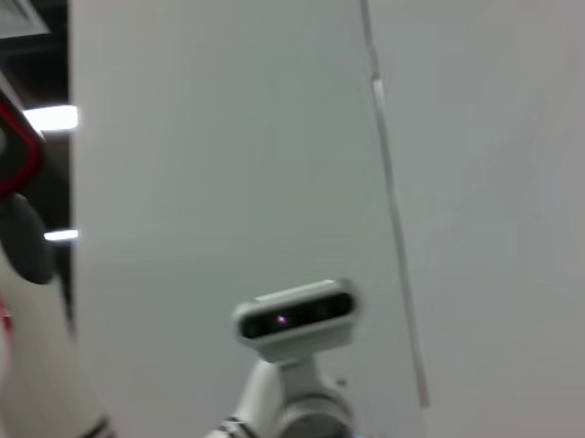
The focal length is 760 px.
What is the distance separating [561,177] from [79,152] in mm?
577

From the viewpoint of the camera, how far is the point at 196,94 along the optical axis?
95.2 cm

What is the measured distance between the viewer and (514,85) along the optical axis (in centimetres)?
93.0

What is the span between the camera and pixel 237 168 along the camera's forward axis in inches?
36.22

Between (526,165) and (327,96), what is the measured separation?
0.251 metres

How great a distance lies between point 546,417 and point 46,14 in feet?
6.108

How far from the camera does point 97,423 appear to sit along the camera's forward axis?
1.716 feet

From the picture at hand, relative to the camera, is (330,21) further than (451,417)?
Yes

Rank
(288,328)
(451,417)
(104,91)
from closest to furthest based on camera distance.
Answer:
(288,328)
(451,417)
(104,91)

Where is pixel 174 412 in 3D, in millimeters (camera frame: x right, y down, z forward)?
(-132, 216, 841)

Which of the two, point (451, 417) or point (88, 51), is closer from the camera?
point (451, 417)

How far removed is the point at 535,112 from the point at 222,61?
15.23 inches

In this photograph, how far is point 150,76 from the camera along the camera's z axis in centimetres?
96.3

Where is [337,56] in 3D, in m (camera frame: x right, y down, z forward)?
(0.056, -0.202, 0.957)

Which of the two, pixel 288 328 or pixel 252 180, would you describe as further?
pixel 252 180

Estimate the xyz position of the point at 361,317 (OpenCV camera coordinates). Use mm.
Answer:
(78, 112, 856)

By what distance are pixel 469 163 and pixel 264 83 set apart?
0.881 feet

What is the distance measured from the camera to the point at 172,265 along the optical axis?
89.1 cm

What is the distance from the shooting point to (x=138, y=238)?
90.3 cm

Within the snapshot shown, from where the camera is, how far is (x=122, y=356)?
2.838ft

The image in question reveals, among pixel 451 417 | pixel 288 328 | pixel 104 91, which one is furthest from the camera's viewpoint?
pixel 104 91

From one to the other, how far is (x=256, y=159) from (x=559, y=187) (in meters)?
0.355

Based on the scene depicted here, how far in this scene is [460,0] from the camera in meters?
0.972
